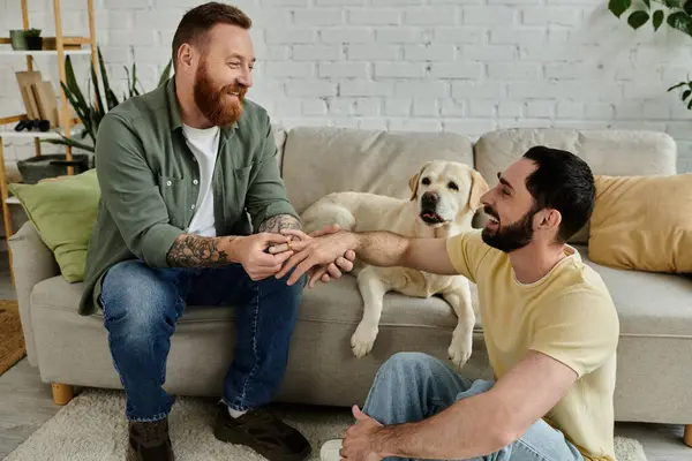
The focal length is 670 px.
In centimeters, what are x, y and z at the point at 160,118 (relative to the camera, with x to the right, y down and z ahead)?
(-53, -32, 192)

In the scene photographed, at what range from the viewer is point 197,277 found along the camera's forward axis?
2016 millimetres

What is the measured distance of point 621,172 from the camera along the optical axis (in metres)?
2.54

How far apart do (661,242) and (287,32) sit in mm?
1894

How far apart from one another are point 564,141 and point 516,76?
24.5 inches

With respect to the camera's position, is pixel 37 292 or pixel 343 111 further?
pixel 343 111

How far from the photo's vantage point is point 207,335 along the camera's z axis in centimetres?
212

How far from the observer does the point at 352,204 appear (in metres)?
2.47

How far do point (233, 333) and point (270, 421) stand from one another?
0.97 ft

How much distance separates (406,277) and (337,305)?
0.78 feet

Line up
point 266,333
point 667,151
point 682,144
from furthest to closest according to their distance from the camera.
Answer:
point 682,144, point 667,151, point 266,333

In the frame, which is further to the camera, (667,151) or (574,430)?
(667,151)

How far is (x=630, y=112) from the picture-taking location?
3.07 meters

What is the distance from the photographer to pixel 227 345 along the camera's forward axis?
2.12 m

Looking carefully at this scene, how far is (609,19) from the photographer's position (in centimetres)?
298

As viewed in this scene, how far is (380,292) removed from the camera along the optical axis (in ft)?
6.75

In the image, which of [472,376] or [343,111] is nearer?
[472,376]

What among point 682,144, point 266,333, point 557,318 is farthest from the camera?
point 682,144

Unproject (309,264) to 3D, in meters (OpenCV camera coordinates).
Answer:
(-0.09, 0.09, 1.74)

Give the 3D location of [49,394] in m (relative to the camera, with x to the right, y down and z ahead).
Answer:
(-1.04, 0.57, 2.34)

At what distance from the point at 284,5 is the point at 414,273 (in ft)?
5.40

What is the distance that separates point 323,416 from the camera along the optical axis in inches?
86.7

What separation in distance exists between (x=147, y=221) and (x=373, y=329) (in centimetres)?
72
